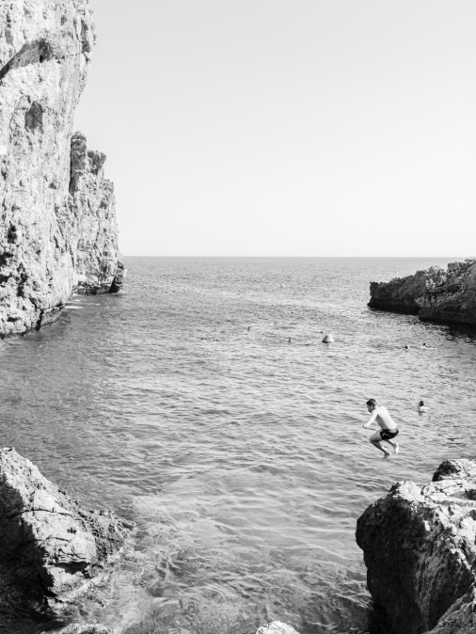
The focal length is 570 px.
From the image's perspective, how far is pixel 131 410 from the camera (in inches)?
808

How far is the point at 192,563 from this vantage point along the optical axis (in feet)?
35.2

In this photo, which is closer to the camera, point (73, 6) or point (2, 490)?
point (2, 490)

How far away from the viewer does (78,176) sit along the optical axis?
188 ft

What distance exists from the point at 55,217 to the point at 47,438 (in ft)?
100

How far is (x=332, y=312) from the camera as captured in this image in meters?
57.2

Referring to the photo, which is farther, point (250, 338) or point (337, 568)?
point (250, 338)

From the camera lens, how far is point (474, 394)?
2592cm

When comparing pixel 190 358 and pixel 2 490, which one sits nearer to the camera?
pixel 2 490

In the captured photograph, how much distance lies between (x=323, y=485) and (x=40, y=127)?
31.8m

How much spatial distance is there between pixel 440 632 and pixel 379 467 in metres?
10.4

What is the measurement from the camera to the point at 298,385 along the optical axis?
26.0m

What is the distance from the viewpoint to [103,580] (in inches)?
387

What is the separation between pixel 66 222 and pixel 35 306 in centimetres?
1559

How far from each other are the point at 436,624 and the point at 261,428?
40.1 ft

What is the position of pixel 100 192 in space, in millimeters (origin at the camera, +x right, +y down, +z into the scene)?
(-15598, -14124, 62235)

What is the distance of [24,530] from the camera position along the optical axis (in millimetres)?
9905

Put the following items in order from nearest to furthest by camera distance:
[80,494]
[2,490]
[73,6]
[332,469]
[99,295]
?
[2,490], [80,494], [332,469], [73,6], [99,295]

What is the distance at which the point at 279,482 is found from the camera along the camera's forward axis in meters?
15.0

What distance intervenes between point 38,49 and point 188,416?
83.5 ft

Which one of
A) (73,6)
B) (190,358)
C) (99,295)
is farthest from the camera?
(99,295)

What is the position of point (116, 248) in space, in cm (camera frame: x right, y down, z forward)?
(-1439, -806, 6545)

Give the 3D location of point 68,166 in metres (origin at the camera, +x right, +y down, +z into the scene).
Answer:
(-14.98, -13.34, 48.11)
